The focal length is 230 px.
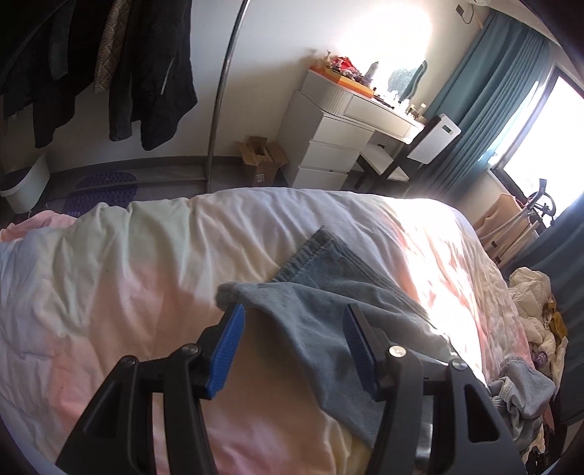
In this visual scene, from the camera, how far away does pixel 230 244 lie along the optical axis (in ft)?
0.848

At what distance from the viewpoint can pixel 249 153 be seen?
1.174 metres

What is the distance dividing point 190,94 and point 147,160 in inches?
20.88

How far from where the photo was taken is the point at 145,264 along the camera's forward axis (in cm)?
20.3

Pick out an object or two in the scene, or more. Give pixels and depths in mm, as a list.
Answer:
- cardboard box (260, 157): 1182 mm
- white drawer desk (339, 124): 933 mm

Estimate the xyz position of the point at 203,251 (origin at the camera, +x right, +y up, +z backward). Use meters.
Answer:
(-0.100, -0.002, -0.240)

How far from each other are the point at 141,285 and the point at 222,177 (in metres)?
1.197

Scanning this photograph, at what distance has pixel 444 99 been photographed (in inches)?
47.98

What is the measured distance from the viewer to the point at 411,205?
1.637 feet

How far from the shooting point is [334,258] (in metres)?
0.299

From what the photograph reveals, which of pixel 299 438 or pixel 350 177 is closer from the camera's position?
pixel 299 438

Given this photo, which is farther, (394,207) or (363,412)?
(394,207)

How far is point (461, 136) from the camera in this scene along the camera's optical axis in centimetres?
119.1

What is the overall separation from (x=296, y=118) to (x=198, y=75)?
0.587 m

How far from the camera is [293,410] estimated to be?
0.182 metres

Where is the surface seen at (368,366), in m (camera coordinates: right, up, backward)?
(0.030, -0.046, -0.076)

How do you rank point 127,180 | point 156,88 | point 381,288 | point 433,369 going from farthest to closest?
point 127,180 > point 156,88 > point 381,288 > point 433,369
